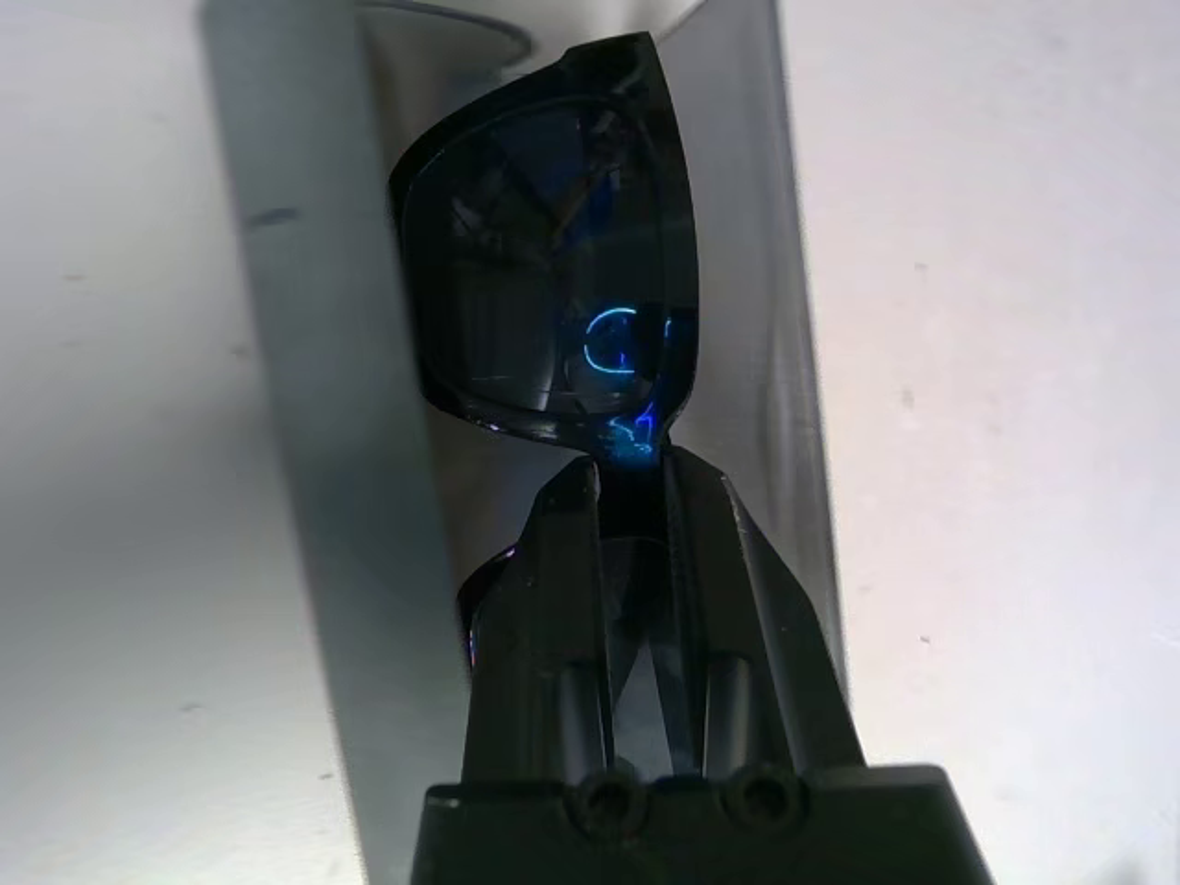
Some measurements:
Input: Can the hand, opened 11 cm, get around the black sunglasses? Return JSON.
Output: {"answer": true}
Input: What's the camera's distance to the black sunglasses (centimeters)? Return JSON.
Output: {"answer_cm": 12.2}
